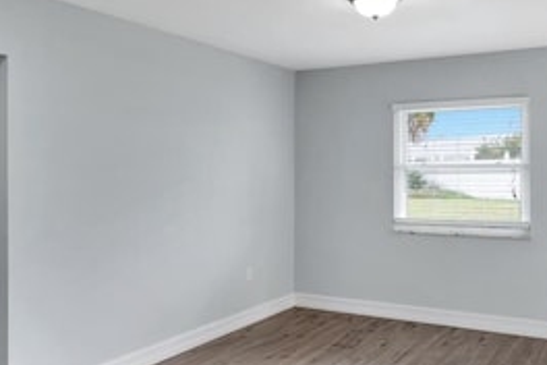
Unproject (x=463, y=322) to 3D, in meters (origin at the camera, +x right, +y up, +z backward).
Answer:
(1.75, -1.28, -5.59)

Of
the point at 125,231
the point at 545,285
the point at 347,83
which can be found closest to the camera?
the point at 125,231

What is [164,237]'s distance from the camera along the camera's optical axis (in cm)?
472

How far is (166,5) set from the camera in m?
3.94

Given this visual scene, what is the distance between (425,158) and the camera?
5843mm

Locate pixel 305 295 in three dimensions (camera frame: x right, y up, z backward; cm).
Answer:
(35, -119, -646)

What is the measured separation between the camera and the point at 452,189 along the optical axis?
5.72 meters

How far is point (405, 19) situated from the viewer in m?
4.26

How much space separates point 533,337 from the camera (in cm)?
526

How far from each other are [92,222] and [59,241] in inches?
11.5

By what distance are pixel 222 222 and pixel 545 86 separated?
3085 mm

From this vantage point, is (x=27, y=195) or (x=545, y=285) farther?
(x=545, y=285)

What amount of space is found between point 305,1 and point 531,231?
3000mm

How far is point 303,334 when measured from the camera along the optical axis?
5.42m

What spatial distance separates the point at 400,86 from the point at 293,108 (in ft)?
3.97

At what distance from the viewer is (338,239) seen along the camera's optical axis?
20.5ft

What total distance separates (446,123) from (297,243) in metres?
2.01

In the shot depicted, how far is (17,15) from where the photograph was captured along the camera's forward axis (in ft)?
11.8

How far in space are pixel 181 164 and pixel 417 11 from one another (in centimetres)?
218

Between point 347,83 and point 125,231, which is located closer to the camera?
point 125,231

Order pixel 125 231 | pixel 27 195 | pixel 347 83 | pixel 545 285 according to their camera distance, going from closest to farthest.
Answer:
pixel 27 195 < pixel 125 231 < pixel 545 285 < pixel 347 83

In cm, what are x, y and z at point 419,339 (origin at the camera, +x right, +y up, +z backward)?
(127, -135, -527)
